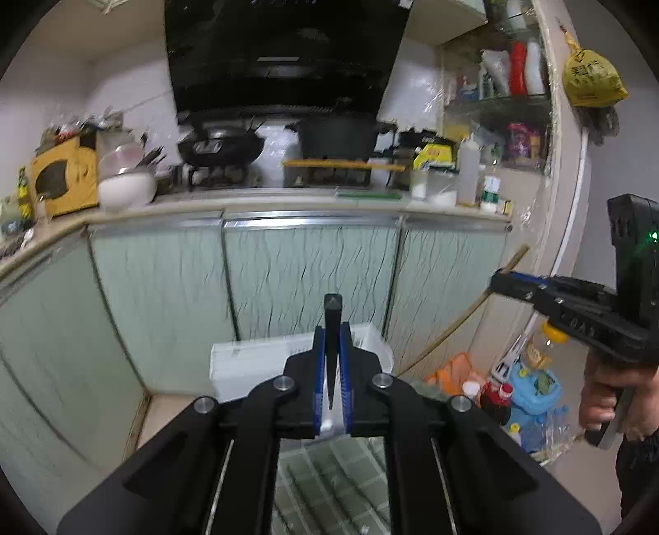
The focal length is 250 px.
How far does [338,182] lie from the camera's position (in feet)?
2.844

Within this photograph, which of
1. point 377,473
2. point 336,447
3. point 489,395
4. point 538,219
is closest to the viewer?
point 377,473

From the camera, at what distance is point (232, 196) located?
588mm

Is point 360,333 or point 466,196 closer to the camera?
point 360,333

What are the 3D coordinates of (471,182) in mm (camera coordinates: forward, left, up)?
(693, -464, 295)

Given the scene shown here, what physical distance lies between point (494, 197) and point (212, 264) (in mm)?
889

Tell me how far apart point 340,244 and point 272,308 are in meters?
0.255

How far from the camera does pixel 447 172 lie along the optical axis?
658mm

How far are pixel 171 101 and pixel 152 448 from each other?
132.0cm

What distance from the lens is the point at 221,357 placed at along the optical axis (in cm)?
29.8

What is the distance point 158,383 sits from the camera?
0.740 metres

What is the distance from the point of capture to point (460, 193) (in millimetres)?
722

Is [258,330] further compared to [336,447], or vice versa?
[258,330]

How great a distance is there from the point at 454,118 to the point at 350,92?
1.728 feet

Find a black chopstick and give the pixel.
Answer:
(332, 307)

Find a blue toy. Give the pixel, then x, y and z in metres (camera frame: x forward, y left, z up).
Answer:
(531, 391), at (0.622, -0.737, -0.433)

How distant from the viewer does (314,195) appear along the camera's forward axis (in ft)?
2.077

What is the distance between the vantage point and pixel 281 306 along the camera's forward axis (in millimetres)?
681

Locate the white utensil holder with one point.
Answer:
(247, 362)

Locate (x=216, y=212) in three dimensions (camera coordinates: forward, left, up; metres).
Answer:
(0.549, 0.267, 0.142)
